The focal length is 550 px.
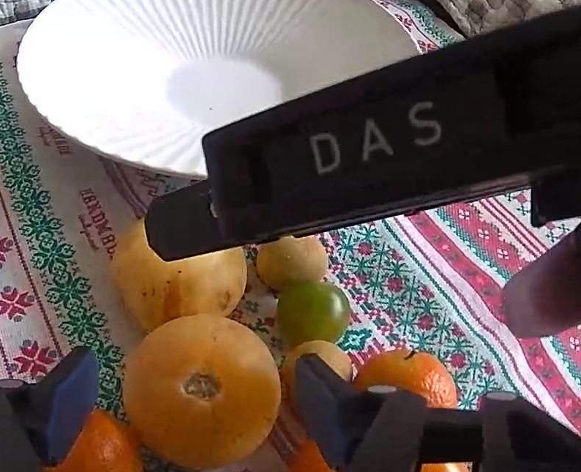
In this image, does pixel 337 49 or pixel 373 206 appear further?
pixel 337 49

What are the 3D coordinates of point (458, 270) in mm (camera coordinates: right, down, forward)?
(78, 16, 245)

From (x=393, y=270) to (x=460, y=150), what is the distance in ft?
0.579

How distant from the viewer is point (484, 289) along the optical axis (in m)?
0.239

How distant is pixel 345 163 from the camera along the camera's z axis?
0.242 feet

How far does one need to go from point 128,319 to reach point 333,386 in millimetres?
116

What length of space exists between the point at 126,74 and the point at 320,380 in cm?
22.0

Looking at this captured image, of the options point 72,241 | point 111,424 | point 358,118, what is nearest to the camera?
point 358,118

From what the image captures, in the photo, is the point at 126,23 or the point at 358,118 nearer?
the point at 358,118

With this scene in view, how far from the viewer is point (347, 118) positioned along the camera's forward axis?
0.072 m

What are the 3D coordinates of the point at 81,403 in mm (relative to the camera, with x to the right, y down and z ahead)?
(-45, 38, 111)

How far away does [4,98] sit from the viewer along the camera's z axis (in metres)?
0.271

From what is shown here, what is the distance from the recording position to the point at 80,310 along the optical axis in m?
0.205

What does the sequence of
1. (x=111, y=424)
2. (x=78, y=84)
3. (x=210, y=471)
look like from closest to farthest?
(x=111, y=424) < (x=210, y=471) < (x=78, y=84)

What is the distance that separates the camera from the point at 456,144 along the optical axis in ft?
0.215

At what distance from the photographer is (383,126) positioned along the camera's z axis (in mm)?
70

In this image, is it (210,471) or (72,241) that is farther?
(72,241)

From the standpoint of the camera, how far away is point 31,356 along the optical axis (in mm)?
186

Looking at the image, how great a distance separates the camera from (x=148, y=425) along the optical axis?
0.509 feet

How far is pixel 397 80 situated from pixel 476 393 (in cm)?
17.8

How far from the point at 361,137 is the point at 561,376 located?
20.1 centimetres

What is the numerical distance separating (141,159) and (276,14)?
168 mm

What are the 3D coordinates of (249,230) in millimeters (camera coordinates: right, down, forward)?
(-6, -1, 82)
